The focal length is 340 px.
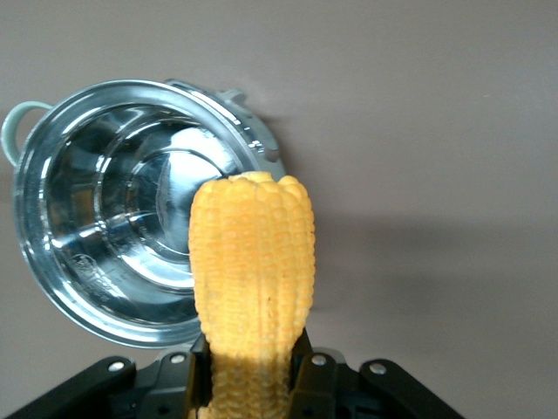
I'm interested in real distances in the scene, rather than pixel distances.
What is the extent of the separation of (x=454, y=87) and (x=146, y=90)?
31.7cm

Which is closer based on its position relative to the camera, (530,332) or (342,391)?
(342,391)

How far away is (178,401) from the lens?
0.294 ft

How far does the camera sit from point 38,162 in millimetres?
296

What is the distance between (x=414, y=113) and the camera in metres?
0.376

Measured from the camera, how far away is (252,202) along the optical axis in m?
0.122

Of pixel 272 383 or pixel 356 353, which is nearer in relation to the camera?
pixel 272 383

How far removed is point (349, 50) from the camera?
1.225 ft

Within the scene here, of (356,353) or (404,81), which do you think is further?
(356,353)

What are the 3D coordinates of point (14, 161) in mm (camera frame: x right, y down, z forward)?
(-242, -44, 303)

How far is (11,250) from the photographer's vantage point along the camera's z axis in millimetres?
460

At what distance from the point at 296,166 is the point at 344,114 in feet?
0.265

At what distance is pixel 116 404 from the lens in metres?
0.101

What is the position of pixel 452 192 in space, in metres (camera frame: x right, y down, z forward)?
(0.196, -0.021, 0.385)

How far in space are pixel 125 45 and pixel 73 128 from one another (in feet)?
0.534

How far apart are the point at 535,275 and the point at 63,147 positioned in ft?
1.701

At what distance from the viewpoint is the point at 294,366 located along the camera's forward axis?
0.121m

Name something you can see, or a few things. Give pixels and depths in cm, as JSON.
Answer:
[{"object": "corn", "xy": [253, 262], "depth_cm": 12.0}]
